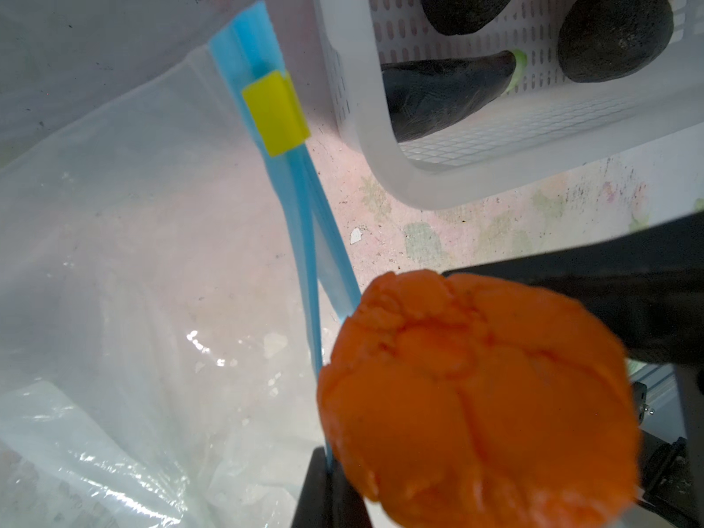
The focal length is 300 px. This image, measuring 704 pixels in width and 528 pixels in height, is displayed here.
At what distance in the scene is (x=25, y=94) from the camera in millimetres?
142

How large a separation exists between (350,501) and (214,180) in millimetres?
178

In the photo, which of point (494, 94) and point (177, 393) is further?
point (494, 94)

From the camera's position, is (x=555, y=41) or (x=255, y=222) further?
(x=555, y=41)

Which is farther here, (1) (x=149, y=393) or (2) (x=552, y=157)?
(1) (x=149, y=393)

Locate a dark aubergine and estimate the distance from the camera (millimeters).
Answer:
(442, 96), 195 millimeters

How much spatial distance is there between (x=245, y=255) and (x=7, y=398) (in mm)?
157

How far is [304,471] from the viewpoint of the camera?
9.62 inches

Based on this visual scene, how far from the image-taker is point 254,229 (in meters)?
0.199

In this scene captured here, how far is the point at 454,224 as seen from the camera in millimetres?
272

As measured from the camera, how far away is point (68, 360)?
0.162 meters

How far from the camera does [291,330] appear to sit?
220 mm

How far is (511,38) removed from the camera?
0.265m

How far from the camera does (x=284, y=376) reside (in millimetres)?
224

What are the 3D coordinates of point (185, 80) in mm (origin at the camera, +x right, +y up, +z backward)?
(-97, 98, -171)

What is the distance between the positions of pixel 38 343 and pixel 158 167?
0.119m

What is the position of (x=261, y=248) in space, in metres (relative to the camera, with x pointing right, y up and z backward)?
(-0.064, 0.009, -0.203)

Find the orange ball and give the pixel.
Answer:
(478, 403)

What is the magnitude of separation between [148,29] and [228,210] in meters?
0.096
